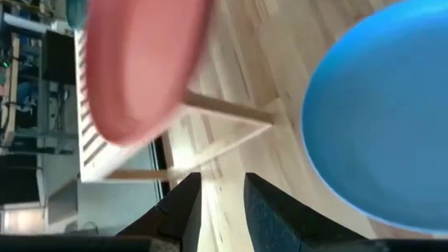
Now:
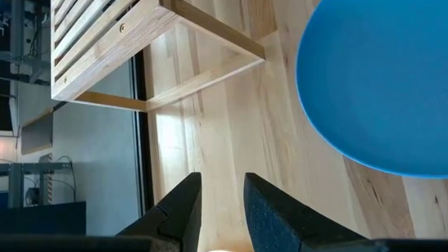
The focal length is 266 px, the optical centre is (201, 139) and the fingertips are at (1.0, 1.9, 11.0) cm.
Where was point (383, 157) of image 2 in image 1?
[398, 212]
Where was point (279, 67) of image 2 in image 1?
[287, 130]
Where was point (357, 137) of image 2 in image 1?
[373, 194]
